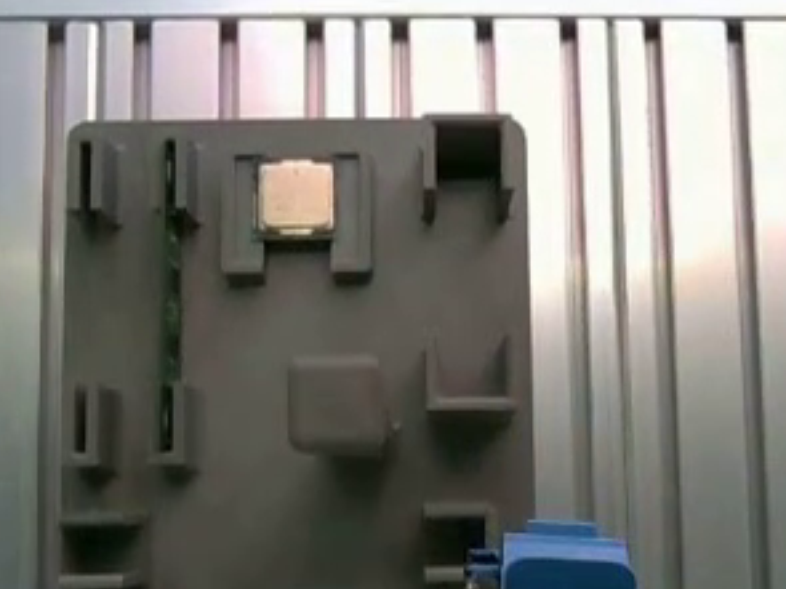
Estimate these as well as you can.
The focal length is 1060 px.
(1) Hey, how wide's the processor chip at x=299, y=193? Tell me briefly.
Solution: My estimate is 3.1 centimeters.
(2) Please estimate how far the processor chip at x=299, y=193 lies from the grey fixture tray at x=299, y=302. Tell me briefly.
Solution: About 4.7 centimeters, straight-line.
